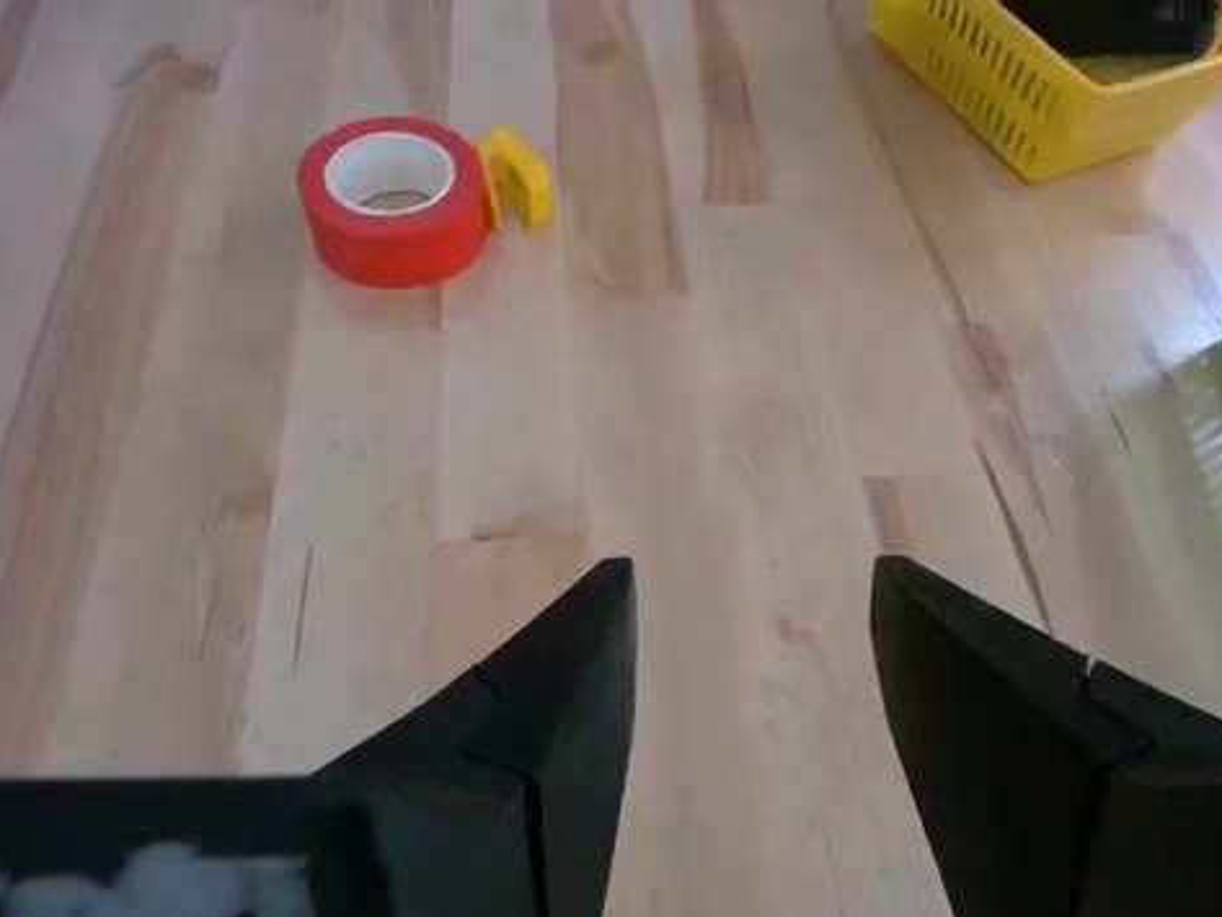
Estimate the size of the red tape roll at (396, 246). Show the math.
Actual size ≈ 5.7 cm
Edge pixels: (306, 212), (483, 192)
Size in the image = √((483 - 306)² + (212 - 192)²) = 178 px
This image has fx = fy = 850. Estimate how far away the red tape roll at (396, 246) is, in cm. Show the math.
Depth = focal length · actual size / size in the image = 850 · 5.7 / 178 = 27.2 cm
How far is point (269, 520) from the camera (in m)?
0.237
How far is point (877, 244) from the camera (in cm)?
33.0
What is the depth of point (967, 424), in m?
0.287
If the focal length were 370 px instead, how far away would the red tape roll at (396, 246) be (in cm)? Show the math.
Depth = focal length · actual size / size in the image = 370 · 5.7 / 178 = 11.8 cm
